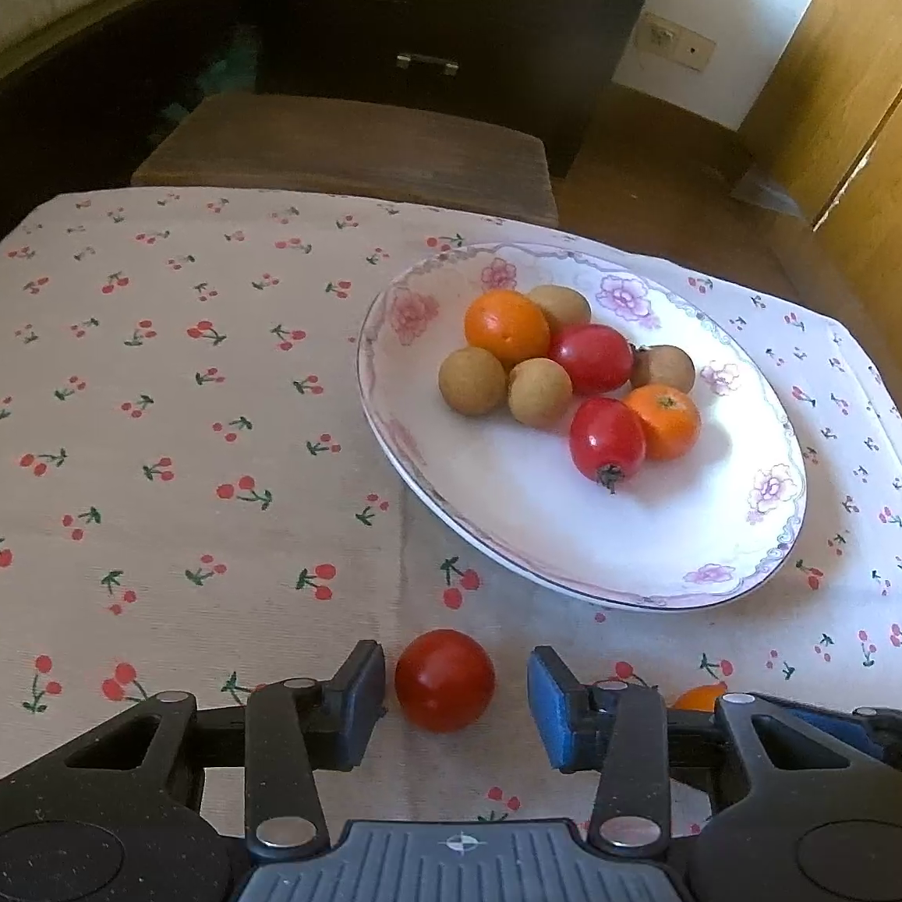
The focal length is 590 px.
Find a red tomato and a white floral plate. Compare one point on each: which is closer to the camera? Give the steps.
Red tomato: pixel (443, 674), depth: about 15.1 cm
White floral plate: pixel (690, 534), depth: about 21.5 cm
Depths: 15.1 < 21.5
Closer: red tomato
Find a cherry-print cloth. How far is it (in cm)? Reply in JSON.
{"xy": [118, 481], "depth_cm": 17.8}
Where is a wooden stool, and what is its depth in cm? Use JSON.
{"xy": [239, 139], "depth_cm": 31.1}
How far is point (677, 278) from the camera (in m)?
0.317
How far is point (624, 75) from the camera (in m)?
0.950
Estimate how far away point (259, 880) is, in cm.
5.1
